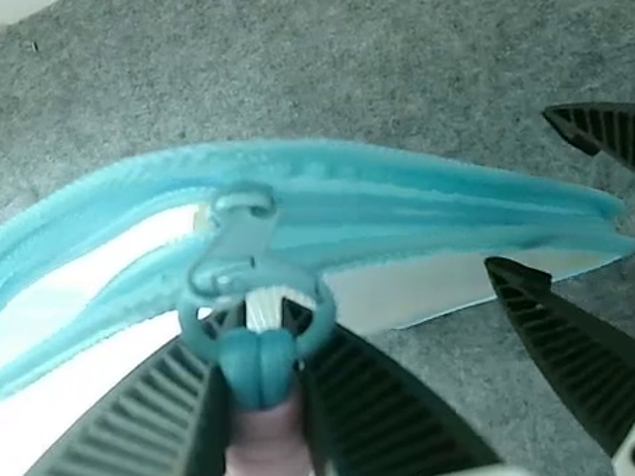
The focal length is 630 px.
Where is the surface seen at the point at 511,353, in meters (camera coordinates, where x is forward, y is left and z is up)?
(0.293, -0.089, -0.053)

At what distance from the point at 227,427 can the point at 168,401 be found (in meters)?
0.016

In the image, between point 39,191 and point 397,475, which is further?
point 39,191

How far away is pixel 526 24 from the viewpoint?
29.9 cm

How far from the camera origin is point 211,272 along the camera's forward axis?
0.121 m

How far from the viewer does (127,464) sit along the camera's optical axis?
0.279 feet

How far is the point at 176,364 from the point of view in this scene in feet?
0.346

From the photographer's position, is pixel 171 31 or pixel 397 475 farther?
pixel 171 31

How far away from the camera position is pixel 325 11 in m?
0.333

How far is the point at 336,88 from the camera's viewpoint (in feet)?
1.076

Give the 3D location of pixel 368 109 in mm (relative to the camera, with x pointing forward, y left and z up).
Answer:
(322, -26, 66)

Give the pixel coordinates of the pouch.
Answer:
(336, 210)

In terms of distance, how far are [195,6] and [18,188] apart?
6.12 inches

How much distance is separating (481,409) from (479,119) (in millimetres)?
137

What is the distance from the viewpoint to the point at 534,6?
298 millimetres

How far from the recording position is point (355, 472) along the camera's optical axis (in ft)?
0.278

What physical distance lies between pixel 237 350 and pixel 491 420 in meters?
0.219
